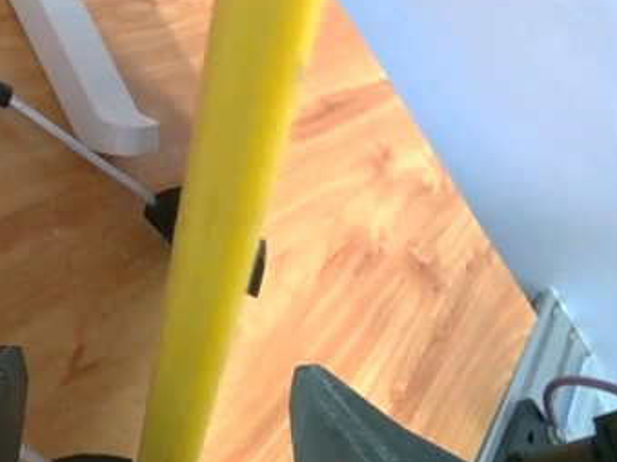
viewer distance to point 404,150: 70.2 centimeters.
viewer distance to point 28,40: 38.1 centimeters.
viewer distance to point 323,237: 52.3 centimeters.
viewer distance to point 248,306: 42.4 centimeters.
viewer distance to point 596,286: 82.0 centimeters.
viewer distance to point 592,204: 79.8 centimeters.
